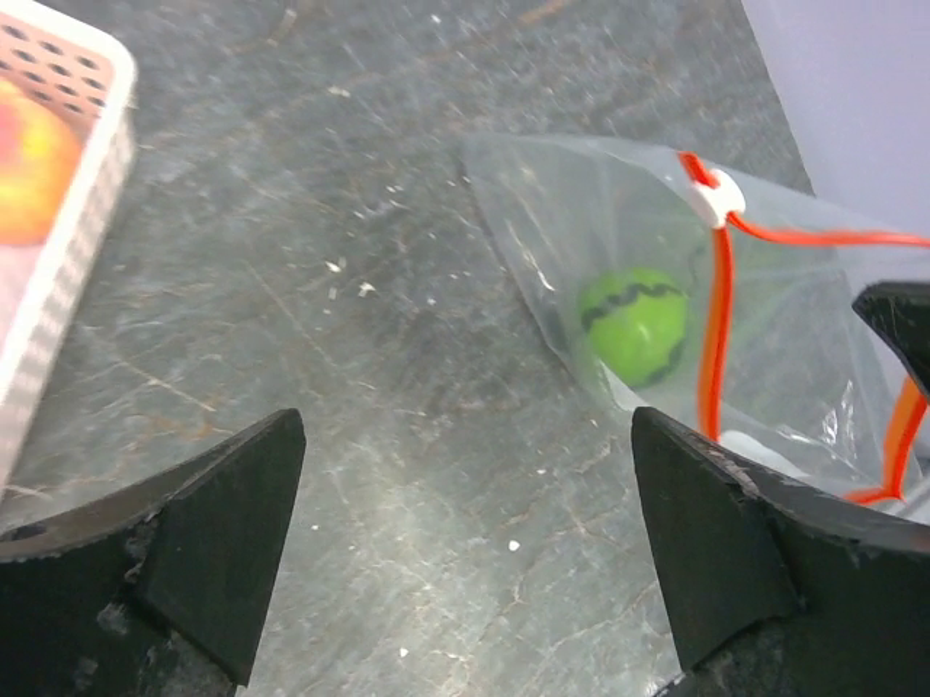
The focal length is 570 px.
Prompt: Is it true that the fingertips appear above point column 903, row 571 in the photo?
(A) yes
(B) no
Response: A

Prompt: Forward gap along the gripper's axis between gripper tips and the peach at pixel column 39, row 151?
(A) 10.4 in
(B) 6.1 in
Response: B

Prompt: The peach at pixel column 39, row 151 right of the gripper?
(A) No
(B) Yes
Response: A

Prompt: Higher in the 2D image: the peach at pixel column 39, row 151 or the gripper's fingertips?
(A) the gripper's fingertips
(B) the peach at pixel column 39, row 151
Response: B

